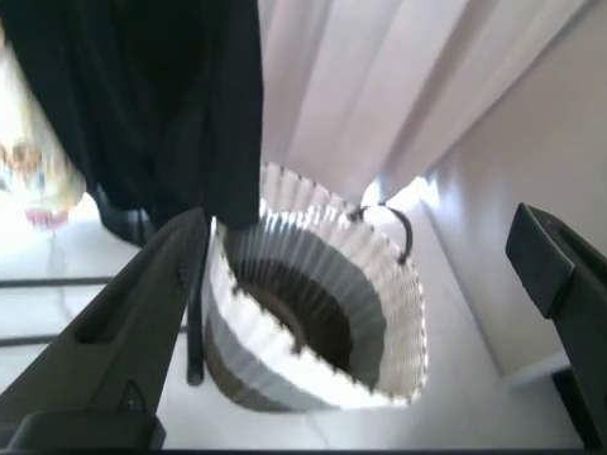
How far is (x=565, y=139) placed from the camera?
3.568 feet

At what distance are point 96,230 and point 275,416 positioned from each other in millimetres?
690

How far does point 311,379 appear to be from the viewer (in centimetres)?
71.3

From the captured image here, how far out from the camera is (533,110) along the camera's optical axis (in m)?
1.18

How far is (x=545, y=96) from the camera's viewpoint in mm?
1142

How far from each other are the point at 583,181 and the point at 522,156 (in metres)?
0.21

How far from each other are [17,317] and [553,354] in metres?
1.38

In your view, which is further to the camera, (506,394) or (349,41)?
(506,394)

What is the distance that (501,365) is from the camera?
4.156 ft

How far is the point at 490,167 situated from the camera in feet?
4.32

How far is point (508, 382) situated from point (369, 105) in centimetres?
93.4

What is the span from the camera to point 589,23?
1.03m

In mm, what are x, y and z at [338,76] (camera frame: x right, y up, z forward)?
(84, 362, 981)

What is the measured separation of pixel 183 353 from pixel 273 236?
368mm

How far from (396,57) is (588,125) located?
21.75 inches

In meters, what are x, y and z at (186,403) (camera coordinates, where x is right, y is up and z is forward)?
(-0.276, -0.419, 0.989)

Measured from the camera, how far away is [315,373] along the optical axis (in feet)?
2.26

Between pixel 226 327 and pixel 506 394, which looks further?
pixel 506 394

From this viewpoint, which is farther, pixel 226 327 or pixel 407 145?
pixel 407 145

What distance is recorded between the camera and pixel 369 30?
0.90 metres

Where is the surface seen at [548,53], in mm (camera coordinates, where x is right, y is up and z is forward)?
(703, 500, 1134)
